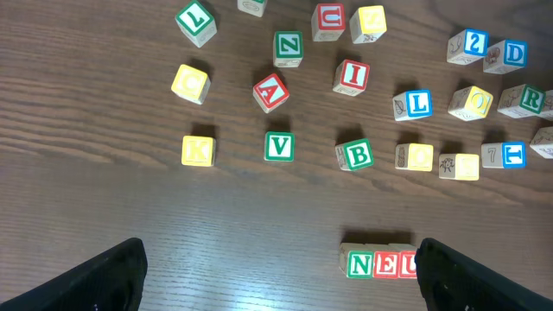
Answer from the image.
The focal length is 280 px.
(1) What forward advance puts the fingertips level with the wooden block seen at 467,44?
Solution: Approximately 11.1 inches.
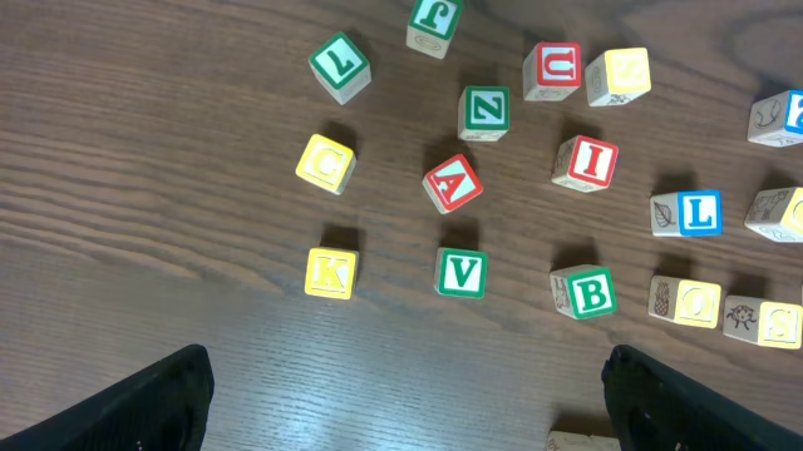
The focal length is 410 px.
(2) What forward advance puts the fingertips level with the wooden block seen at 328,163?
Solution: Approximately 7.3 inches.
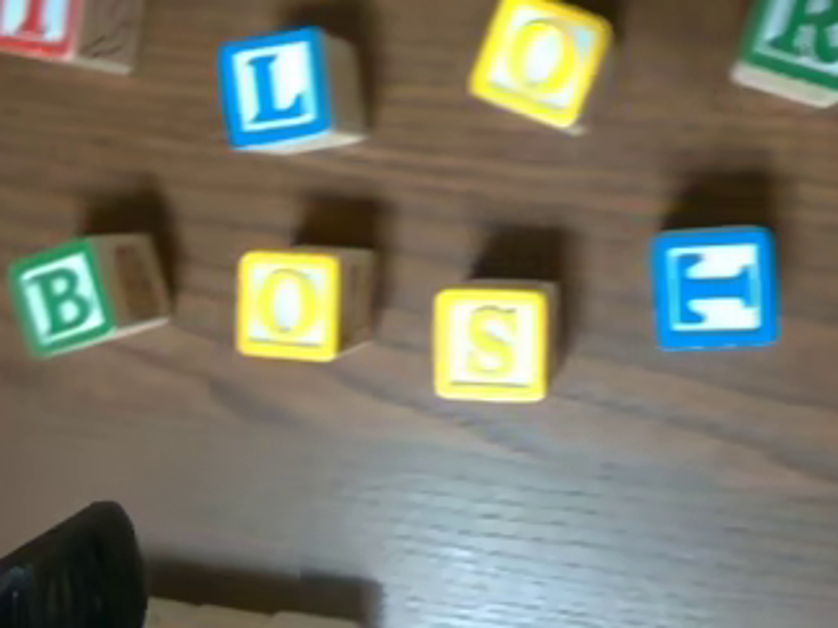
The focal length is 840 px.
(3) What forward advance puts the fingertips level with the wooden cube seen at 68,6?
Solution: Approximately 7.1 inches.
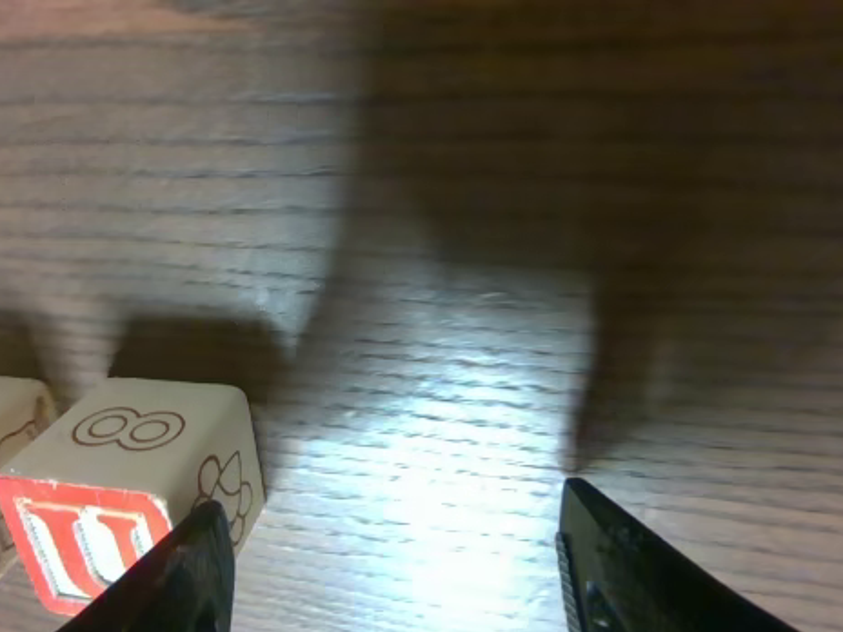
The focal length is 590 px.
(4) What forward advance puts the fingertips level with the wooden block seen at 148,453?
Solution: Approximately 0.2 inches.
